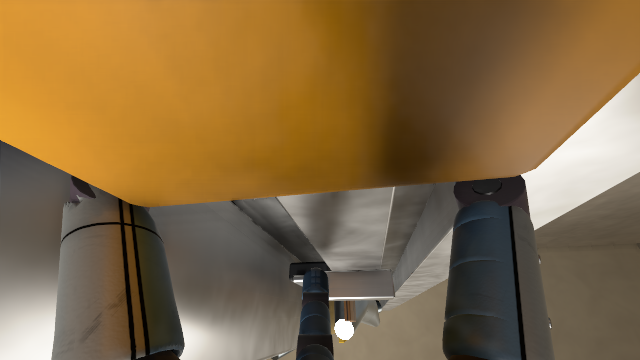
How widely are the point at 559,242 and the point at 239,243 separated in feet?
15.588

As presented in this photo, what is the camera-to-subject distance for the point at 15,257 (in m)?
0.080

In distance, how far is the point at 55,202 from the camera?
9.2 cm

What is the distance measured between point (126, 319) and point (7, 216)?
74mm

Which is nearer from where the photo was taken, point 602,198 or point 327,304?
point 327,304

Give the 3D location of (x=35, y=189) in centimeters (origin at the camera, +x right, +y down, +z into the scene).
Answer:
(-9.9, 0.3, 8.6)

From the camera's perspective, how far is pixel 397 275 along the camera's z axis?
0.488m

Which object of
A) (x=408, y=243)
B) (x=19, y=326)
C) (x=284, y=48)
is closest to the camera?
(x=284, y=48)

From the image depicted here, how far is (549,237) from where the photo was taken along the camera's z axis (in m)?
3.242

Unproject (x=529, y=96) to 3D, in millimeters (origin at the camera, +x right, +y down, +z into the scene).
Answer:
(25, -10, 30)

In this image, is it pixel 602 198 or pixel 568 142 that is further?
pixel 602 198

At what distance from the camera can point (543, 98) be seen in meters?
0.030

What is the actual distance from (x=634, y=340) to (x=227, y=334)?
5.180 metres

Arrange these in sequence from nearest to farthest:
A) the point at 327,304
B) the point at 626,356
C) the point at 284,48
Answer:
1. the point at 284,48
2. the point at 327,304
3. the point at 626,356

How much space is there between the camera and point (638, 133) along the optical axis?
84 mm

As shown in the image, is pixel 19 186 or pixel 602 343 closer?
pixel 19 186

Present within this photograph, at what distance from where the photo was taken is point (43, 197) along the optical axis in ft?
0.290

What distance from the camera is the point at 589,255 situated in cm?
354.8

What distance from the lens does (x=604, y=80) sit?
2.8 centimetres

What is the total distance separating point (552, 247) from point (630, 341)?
4.001 ft

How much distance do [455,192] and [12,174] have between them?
14.1 centimetres

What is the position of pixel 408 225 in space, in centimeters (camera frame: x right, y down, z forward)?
(10.1, 5.2, 28.4)

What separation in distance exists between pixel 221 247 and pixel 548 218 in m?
0.224
